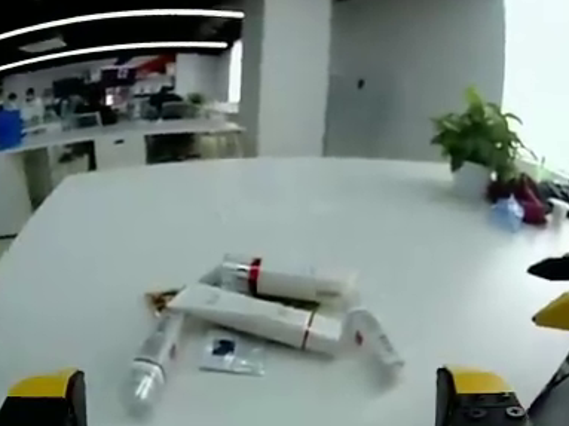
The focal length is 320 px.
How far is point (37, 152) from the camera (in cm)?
240.9
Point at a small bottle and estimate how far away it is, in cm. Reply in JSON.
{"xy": [143, 386], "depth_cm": 23.4}
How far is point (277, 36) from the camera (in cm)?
237.0
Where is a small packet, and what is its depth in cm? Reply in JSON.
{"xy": [229, 352], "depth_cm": 30.6}
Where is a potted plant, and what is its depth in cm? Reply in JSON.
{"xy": [477, 140], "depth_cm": 76.7}
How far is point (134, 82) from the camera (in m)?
4.351
